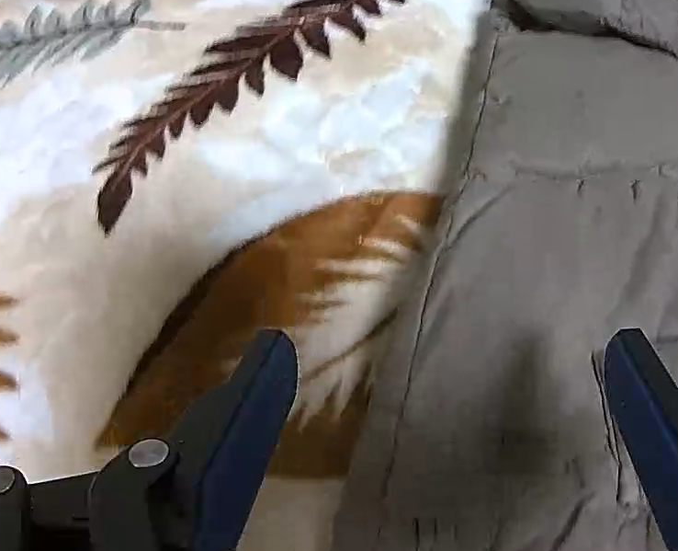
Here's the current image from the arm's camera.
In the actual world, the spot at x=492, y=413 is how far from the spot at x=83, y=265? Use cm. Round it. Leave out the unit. 17
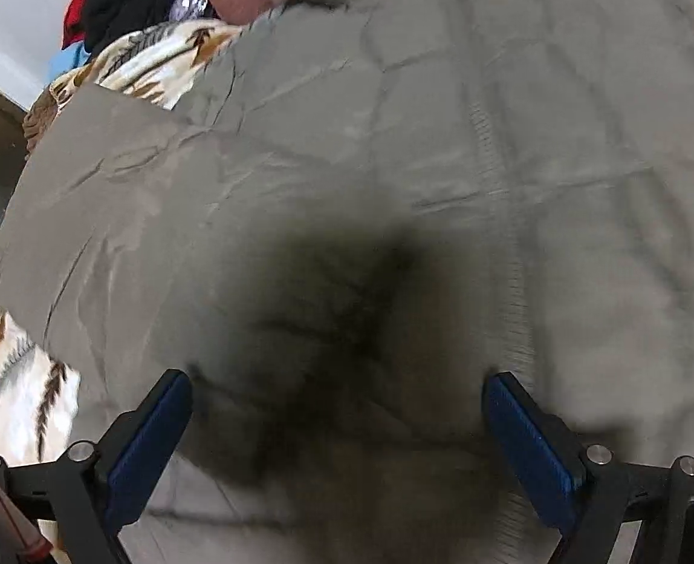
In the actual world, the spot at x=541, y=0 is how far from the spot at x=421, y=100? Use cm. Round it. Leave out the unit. 12
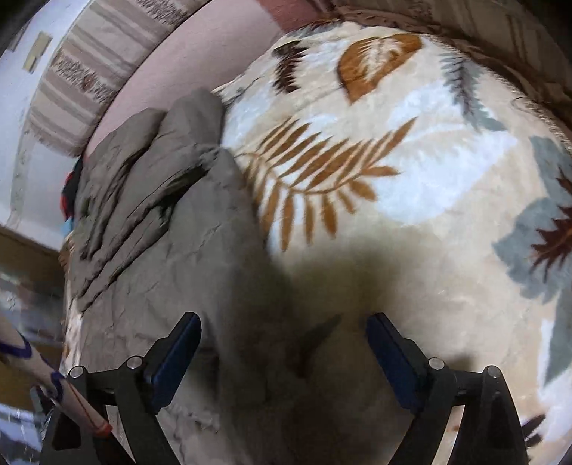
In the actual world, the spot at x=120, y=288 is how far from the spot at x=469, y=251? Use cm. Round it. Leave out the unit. 36
